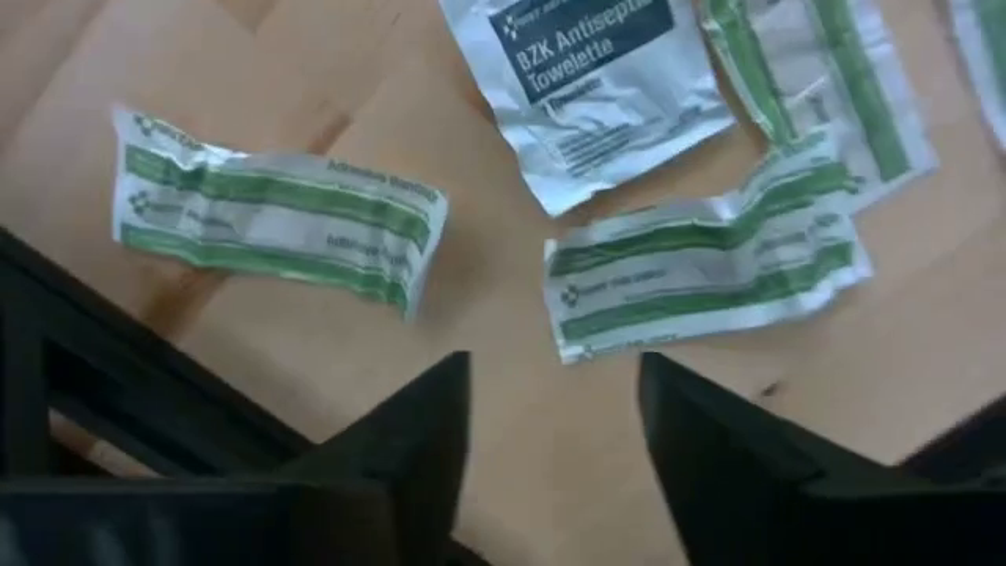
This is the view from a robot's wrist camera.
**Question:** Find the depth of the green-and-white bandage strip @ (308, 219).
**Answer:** 12.3 cm

